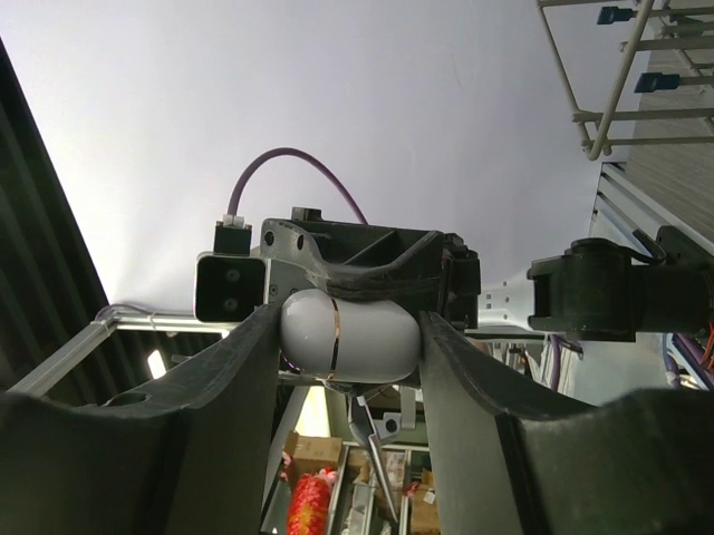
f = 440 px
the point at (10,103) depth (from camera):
75.6 inches.
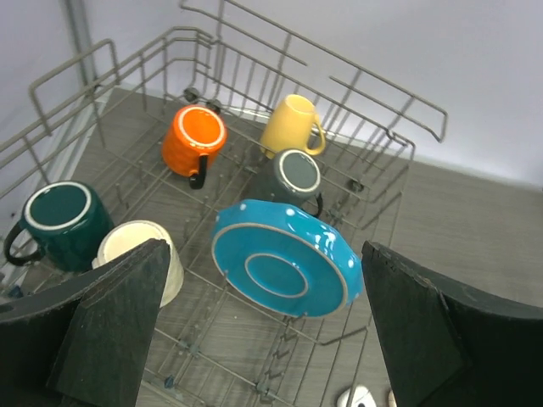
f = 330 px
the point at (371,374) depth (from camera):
19.8 inches.
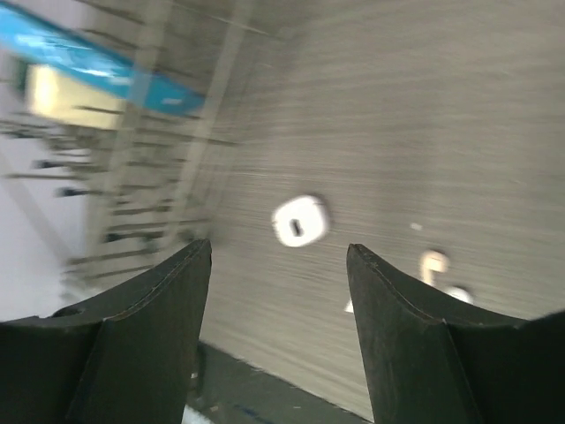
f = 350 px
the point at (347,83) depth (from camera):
12.8 inches.
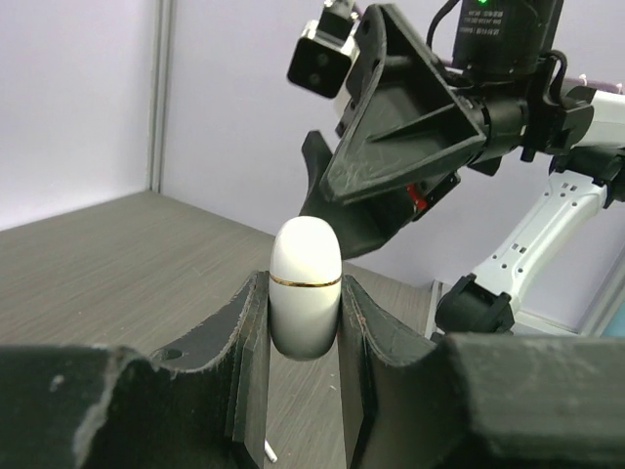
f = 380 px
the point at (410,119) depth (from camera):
7.4 inches.
